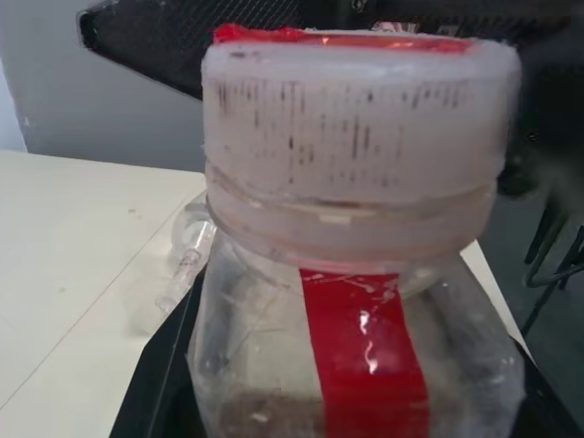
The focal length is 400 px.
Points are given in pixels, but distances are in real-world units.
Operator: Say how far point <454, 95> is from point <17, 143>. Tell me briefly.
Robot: Approximately 0.890 meters.
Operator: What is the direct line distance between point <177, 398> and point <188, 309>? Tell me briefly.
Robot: Looks like 0.015 meters.
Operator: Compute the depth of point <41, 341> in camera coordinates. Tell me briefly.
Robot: Somewhere near 0.309 meters.
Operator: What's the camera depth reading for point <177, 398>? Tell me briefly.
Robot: Estimated at 0.060 meters.
